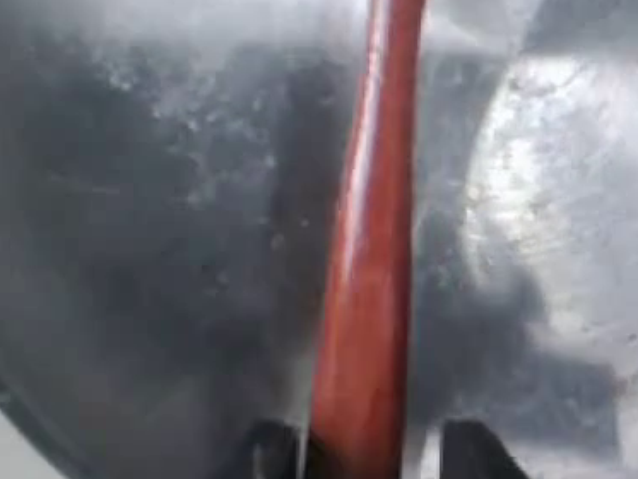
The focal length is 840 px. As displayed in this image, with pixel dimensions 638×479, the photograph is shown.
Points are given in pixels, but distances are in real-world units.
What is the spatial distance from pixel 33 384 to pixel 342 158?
0.063m

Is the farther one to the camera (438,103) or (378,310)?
(438,103)

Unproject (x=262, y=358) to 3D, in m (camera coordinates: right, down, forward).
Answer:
(-0.010, 0.021, 0.151)

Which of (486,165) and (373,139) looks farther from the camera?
(486,165)

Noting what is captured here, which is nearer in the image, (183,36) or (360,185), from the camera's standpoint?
(360,185)

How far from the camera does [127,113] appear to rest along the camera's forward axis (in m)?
0.143

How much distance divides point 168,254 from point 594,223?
0.248 ft

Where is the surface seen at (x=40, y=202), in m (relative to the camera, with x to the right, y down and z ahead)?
(-0.045, -0.006, 0.141)

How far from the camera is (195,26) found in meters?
0.141

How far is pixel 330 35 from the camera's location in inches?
5.61

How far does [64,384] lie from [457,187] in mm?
74

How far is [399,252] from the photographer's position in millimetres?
110

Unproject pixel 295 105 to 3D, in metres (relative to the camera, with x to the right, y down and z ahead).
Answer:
(-0.004, -0.023, 0.144)

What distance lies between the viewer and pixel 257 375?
0.151m

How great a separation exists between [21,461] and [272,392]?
4.6 cm

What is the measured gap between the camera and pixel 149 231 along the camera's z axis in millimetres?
146

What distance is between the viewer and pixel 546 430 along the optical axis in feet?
0.510

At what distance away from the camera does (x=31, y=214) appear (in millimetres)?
141

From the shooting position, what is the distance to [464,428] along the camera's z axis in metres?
0.111

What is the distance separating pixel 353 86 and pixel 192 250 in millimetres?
39

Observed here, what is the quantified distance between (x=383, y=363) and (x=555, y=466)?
0.215ft
